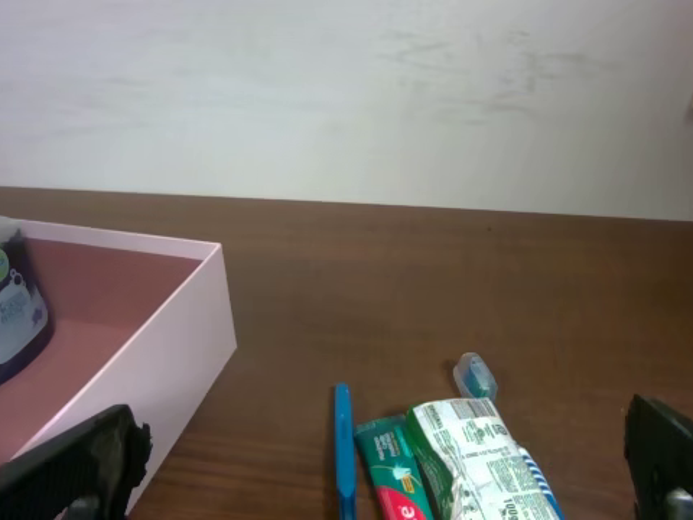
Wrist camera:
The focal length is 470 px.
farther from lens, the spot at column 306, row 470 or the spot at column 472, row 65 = spot at column 472, row 65
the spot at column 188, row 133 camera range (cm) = 60.5
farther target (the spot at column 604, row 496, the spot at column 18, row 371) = spot at column 18, row 371
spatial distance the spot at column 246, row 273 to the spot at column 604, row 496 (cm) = 34.6
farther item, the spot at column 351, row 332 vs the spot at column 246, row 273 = spot at column 246, row 273
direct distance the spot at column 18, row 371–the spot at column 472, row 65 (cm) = 51.6
